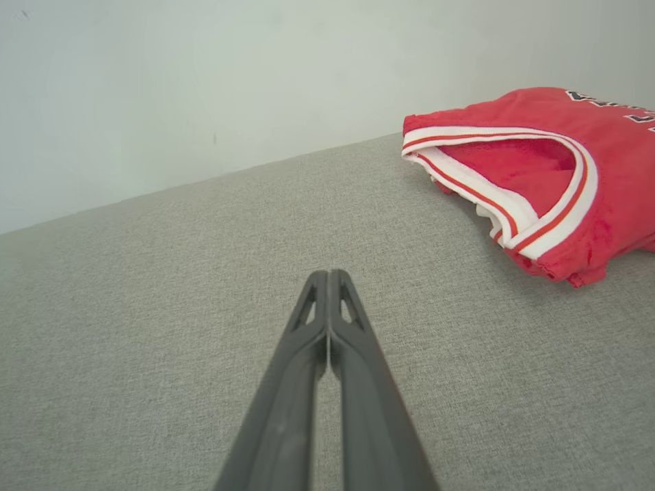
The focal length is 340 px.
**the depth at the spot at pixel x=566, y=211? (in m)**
From where the picture was taken, the spot at pixel x=566, y=211 is about 0.18 m away.

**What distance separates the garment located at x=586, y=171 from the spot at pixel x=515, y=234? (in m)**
A straight line from the garment located at x=586, y=171 to the spot at pixel x=515, y=234 would be 0.06 m long.

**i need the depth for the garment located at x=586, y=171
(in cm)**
The estimated depth of the garment located at x=586, y=171 from the camera is 19 cm.

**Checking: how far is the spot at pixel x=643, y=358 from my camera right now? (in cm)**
In camera coordinates, the spot at pixel x=643, y=358 has a depth of 16 cm.

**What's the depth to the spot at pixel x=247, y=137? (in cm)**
The spot at pixel x=247, y=137 sits 62 cm from the camera.

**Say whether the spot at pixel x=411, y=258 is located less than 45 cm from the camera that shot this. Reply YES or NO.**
YES

